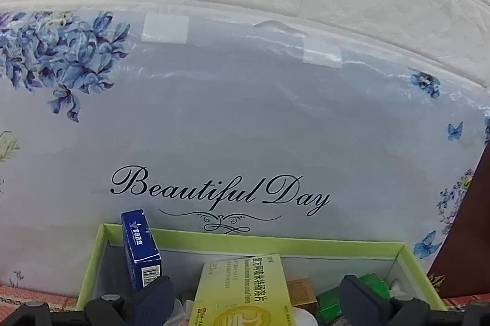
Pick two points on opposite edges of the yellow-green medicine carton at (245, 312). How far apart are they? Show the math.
Real span ≈ 6.7 cm
Edge pixels: (188, 321), (292, 306)
Span in the image = √((292 - 188)² + (321 - 306)²) = 105 px
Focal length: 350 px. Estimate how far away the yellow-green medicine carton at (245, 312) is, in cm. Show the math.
Depth = focal length · real span / span in the image = 350 · 6.7 / 105 = 22.3 cm
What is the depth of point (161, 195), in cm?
26.1
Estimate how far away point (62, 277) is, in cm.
29.3
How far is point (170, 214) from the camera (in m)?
0.272
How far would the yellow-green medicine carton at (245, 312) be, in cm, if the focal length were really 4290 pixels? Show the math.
Depth = focal length · real span / span in the image = 4290 · 6.7 / 105 = 273.7 cm
